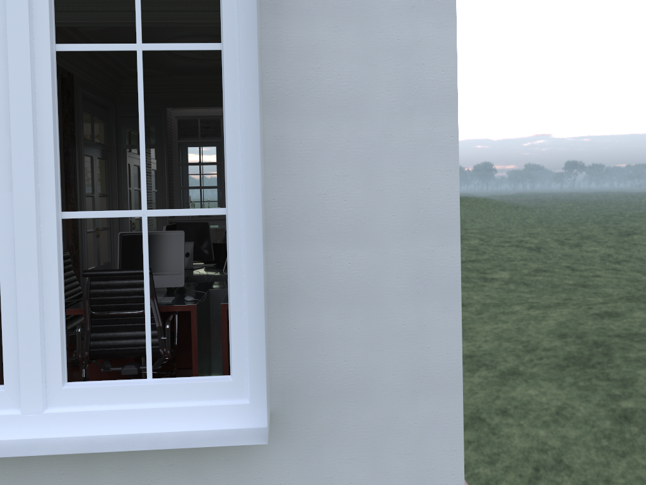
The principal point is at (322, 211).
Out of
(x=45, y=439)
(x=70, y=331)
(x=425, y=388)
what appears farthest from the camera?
(x=70, y=331)

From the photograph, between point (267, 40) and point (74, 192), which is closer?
point (267, 40)

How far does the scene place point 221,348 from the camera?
14.5ft

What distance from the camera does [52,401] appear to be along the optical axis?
183 cm

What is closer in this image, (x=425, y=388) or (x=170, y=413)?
(x=170, y=413)

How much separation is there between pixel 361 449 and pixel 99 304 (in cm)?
218

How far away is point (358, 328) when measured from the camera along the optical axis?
2.01m

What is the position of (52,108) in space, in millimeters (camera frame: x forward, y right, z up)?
(1806, -874, 330)

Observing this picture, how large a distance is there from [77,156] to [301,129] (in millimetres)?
4699

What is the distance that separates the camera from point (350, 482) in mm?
2017

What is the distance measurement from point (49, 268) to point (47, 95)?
56 cm

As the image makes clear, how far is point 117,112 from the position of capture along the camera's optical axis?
286 inches

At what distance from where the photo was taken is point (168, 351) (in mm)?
3606

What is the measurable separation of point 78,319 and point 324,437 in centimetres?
344

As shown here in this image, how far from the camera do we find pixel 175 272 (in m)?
4.12

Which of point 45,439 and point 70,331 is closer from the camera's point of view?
point 45,439

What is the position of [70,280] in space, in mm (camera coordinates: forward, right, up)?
(4794, -2163, -596)

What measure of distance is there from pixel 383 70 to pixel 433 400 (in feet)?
3.95

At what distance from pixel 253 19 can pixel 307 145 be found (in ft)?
1.49

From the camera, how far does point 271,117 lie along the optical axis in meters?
1.97

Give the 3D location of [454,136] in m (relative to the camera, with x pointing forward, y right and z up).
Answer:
(2.01, 0.47, 0.27)

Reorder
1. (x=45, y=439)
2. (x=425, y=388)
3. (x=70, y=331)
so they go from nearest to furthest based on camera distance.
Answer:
(x=45, y=439)
(x=425, y=388)
(x=70, y=331)

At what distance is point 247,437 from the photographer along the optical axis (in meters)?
1.78
